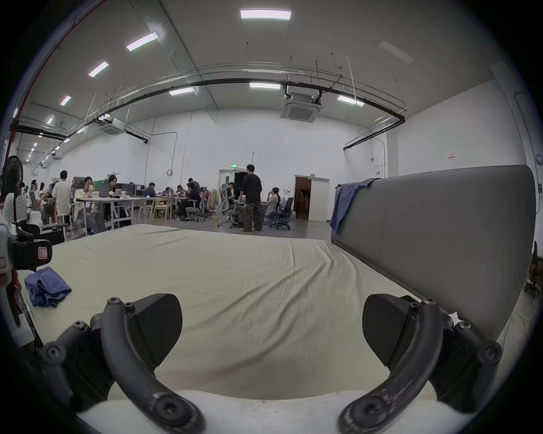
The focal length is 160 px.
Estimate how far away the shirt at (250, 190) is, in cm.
401.1
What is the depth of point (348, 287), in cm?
57.4
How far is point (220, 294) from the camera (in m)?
0.490
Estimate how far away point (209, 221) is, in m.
4.885
